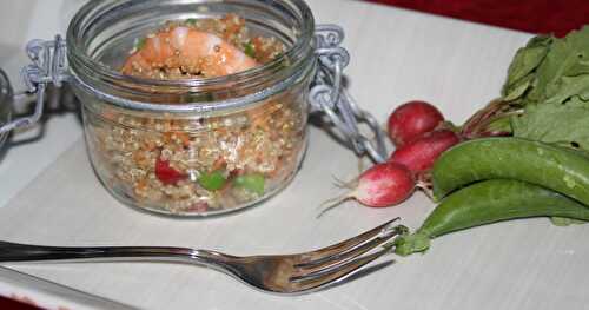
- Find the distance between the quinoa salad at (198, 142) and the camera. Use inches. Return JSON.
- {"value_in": 19.6}
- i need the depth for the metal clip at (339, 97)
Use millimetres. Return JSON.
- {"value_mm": 535}
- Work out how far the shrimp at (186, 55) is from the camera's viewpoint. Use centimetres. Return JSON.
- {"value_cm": 51.1}
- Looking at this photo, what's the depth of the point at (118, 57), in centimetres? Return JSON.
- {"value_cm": 55.8}
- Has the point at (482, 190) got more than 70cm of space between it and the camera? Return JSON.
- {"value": false}
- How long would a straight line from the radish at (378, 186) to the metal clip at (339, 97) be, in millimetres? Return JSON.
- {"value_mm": 38}
